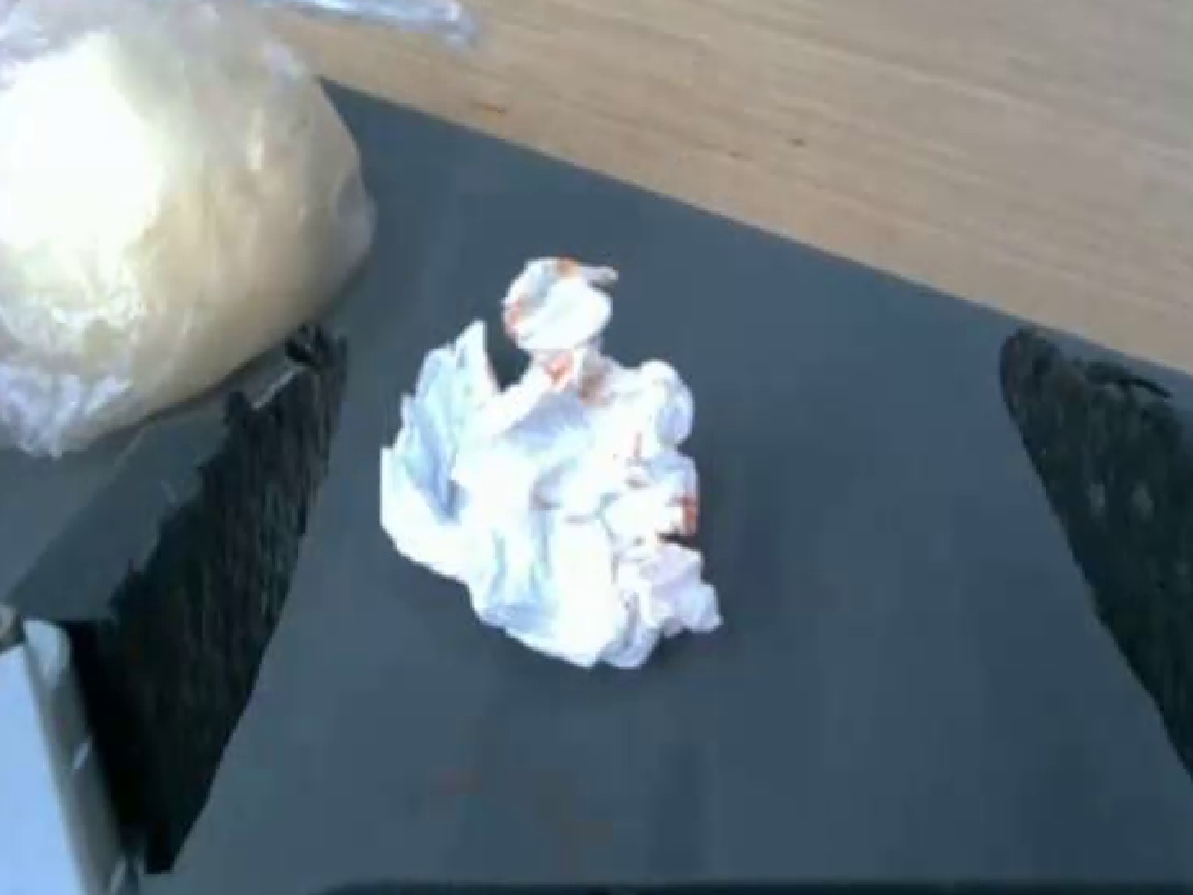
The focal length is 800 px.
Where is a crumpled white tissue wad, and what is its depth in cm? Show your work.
Position in the image: (556, 476)
Edge pixels: (379, 489), (684, 450)
Span in pixels = √((684 - 379)² + (489 - 450)²) = 307 px
Actual span ≈ 6.7 cm
Depth = focal length · actual span / span in pixels = 800 · 6.7 / 307 = 17.5 cm
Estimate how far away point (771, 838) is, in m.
0.167
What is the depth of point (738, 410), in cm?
21.8
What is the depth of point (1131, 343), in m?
0.263
